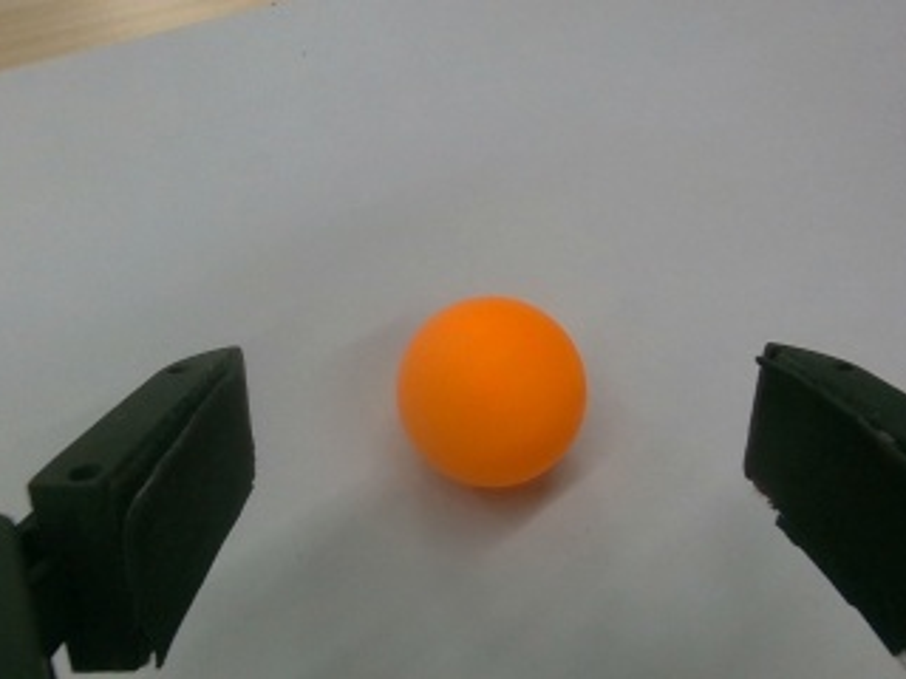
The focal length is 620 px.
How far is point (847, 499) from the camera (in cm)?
6.2
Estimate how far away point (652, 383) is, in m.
0.158
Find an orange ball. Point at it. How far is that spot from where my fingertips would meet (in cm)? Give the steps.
Where the fingertips would meet: pixel (491, 380), depth ≈ 11.4 cm
Orange ball: pixel (491, 377), depth ≈ 11.7 cm
Ahead = object depth − fingertip depth = 11.7 − 11.4 = 0.3 cm
Right of the fingertips ≈ 0.0 cm
Down from the fingertips ≈ 0.0 cm
Straight-line distance = √(ahead² + right² + down²) = √(0.3² + 0.0² + 0.0²) = 0.3 cm
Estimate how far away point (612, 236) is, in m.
0.186
